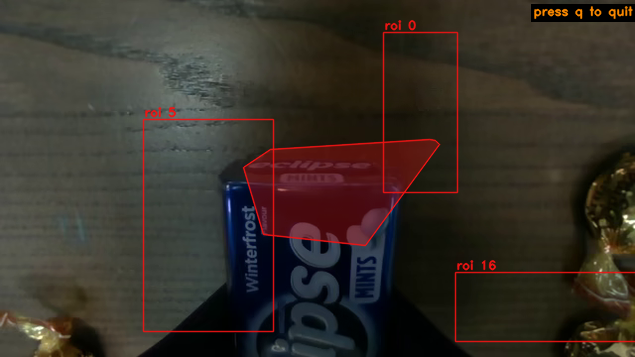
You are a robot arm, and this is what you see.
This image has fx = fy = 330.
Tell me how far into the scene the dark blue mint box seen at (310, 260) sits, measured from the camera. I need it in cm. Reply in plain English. Maybe 6.9 cm.
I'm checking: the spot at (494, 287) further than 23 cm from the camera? no
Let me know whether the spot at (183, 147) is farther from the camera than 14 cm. no
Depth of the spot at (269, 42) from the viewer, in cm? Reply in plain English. Roughly 8.1 cm from the viewpoint.
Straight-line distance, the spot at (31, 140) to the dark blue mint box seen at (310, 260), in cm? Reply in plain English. Roughly 8.3 cm in a straight line.
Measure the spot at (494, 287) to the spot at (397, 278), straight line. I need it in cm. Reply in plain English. roughly 3.1 cm
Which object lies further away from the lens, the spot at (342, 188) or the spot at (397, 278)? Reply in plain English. The spot at (397, 278) sits farther back.
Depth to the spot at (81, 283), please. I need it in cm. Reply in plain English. The camera is 9.9 cm from the spot at (81, 283).
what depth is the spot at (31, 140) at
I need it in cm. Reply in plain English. Roughly 8.7 cm from the viewpoint.
